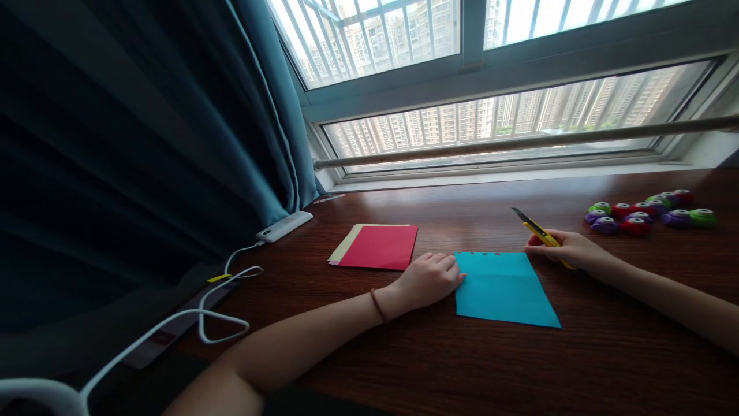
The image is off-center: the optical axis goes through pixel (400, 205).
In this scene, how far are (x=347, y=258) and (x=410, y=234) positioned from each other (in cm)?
15.4

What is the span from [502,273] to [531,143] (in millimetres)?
478

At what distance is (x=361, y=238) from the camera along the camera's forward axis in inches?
16.98

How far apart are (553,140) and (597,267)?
0.45 metres

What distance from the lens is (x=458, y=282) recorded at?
28.4 centimetres

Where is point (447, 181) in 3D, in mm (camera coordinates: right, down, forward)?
(183, -122, 695)

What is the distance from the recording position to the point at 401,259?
1.167 feet

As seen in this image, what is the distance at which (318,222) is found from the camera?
1.922 ft

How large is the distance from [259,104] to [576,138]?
2.547ft

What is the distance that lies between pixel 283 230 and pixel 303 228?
2.20 inches

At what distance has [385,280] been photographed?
1.075ft

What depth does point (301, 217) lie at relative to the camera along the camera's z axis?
55.9cm

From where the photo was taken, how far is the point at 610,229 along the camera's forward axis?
32.7 centimetres

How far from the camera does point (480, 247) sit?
1.172ft

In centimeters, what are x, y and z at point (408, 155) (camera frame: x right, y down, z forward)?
(2.5, -21.7, 59.9)

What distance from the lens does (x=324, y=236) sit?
497 millimetres

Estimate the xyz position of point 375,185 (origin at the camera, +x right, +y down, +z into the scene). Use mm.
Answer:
(-104, -106, 748)
